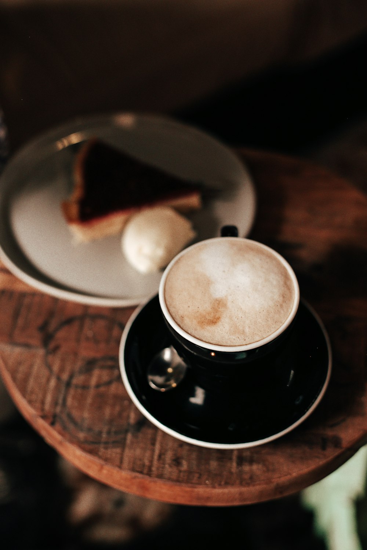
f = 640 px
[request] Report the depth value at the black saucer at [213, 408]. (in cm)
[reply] 41.2
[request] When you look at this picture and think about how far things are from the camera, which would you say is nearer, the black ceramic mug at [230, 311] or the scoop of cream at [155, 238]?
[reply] black ceramic mug
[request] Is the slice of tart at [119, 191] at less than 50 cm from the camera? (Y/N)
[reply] N
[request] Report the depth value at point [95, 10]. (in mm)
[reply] 829
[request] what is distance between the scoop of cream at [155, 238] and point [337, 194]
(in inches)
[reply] 7.0
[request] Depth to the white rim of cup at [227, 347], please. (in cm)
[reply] 36.6
